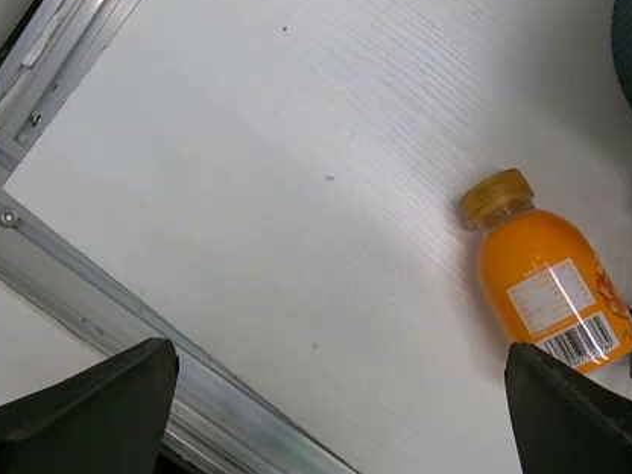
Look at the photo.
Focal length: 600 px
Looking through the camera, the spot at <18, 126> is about 39.8 cm away.
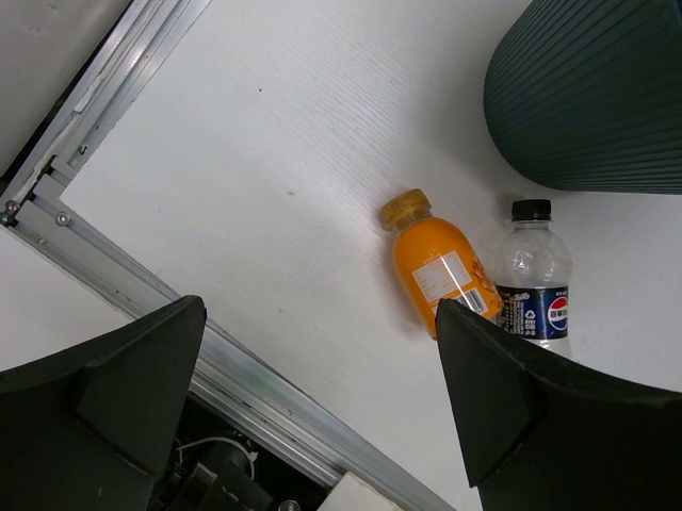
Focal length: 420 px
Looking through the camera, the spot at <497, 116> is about 33.5 cm away.
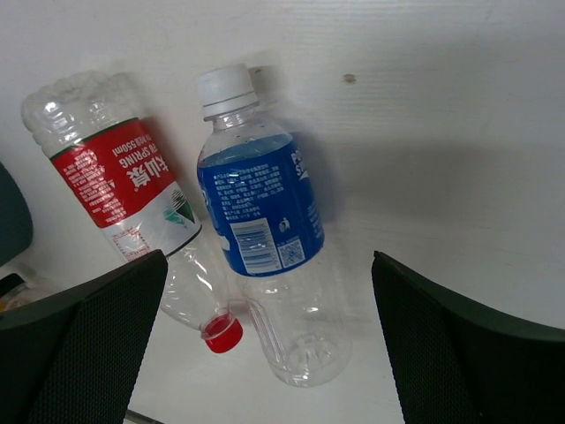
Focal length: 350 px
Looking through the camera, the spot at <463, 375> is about 7.3 cm away.
